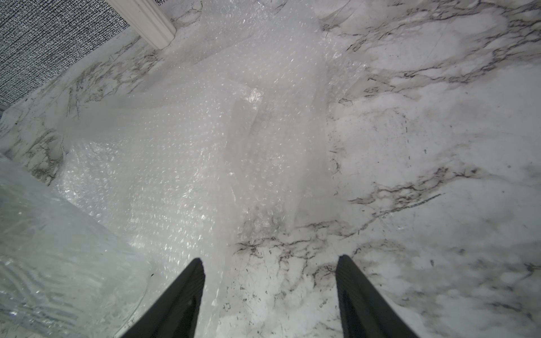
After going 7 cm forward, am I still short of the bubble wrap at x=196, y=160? yep
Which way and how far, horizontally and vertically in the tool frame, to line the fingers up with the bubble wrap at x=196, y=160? left 3.7 in, then down 0.9 in
